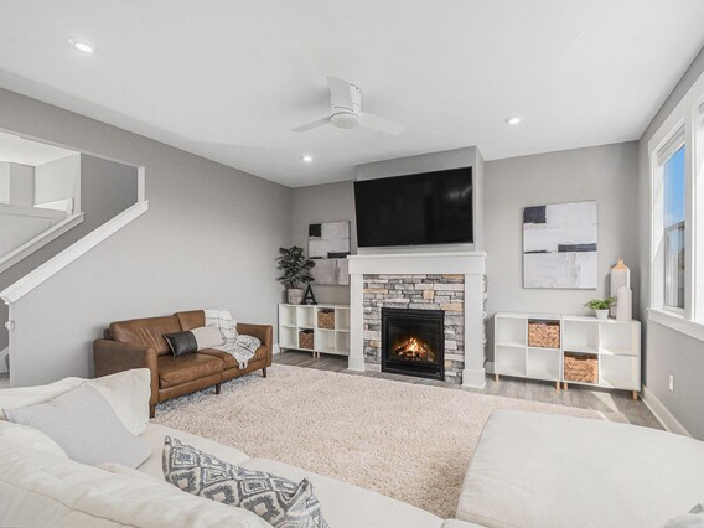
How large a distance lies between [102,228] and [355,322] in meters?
2.99

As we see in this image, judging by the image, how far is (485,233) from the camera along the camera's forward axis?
4.46 m

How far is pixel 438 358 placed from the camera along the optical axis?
417 centimetres

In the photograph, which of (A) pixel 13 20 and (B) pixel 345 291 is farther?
(B) pixel 345 291

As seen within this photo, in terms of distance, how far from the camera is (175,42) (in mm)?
2290

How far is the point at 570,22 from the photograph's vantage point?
1981 millimetres

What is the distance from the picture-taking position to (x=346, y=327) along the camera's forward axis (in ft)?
17.0

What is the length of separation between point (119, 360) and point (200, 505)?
9.88 ft

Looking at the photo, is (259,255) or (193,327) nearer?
(193,327)

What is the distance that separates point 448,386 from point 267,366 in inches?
83.9

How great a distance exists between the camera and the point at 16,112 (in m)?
2.97

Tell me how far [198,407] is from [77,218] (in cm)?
304

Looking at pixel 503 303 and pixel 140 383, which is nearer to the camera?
pixel 140 383

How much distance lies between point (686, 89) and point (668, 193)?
3.21ft

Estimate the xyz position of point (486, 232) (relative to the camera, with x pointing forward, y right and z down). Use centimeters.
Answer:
(447, 177, -41)

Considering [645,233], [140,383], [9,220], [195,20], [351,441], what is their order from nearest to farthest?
[140,383] → [195,20] → [351,441] → [645,233] → [9,220]

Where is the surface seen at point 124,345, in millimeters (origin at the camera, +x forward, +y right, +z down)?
(3113, -1956, 702)

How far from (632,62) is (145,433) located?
148 inches

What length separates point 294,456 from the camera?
7.88 ft

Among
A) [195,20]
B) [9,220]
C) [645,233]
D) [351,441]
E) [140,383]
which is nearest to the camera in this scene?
[140,383]

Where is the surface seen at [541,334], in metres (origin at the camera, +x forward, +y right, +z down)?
(3.80, 2.12, 0.79)

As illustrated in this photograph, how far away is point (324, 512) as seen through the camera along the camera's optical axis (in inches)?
45.7

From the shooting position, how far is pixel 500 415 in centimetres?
197
